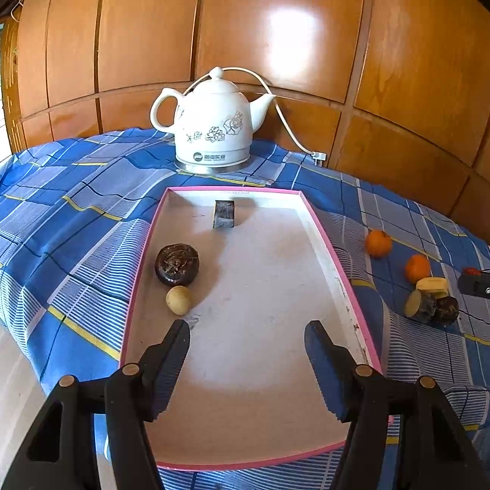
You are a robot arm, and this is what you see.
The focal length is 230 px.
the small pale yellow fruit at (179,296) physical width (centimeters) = 2.3
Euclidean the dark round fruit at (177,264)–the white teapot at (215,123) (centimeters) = 26.5
